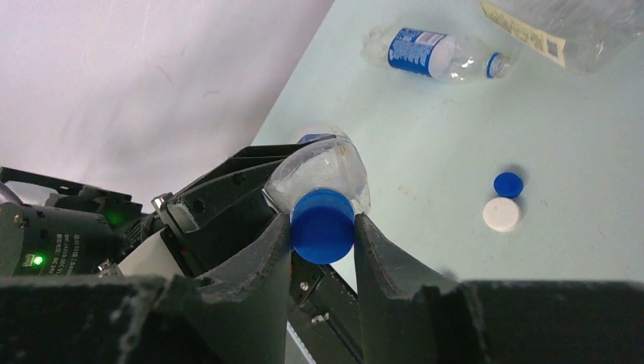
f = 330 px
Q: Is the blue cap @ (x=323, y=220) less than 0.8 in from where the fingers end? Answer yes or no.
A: yes
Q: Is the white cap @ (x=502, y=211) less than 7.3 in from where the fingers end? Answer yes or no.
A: no
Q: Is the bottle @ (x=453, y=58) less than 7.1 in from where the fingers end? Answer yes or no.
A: no
